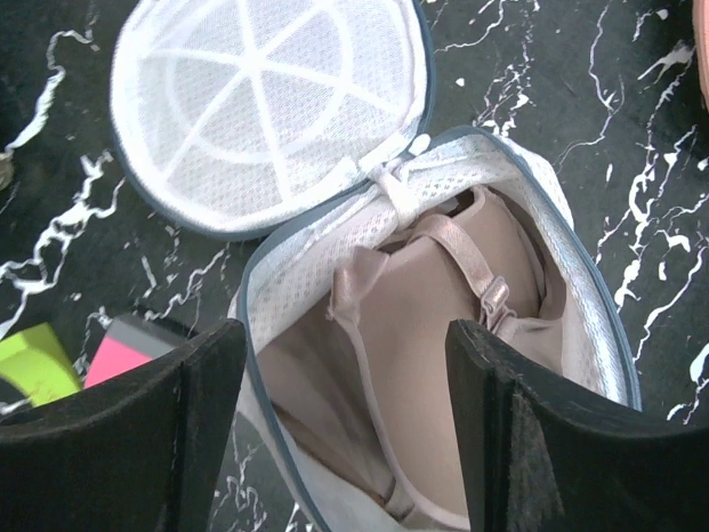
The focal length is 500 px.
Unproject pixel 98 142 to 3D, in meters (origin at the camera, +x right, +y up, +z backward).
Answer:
(-0.137, 0.066, -0.269)

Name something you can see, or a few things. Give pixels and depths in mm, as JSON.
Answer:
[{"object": "laundry bag", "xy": [304, 273], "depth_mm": 177}, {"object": "lid", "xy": [264, 102], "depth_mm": 229}]

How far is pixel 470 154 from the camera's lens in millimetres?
190

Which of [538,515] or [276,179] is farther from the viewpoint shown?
[276,179]

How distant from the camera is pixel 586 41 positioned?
0.28 metres

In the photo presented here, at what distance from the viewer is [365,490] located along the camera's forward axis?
0.17 m

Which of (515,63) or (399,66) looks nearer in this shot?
(399,66)

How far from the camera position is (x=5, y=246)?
0.887 ft

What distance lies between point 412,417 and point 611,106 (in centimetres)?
22.5

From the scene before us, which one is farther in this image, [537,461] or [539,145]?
[539,145]

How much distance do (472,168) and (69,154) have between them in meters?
0.21

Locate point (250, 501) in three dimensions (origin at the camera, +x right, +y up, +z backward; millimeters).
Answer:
(-61, -138, -290)

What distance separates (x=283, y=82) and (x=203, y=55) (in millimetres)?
42

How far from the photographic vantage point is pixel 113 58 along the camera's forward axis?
0.27 metres

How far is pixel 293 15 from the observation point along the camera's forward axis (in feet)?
0.75

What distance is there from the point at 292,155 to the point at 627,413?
0.18 m

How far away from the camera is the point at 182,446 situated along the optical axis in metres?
0.10

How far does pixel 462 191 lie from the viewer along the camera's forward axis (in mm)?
192
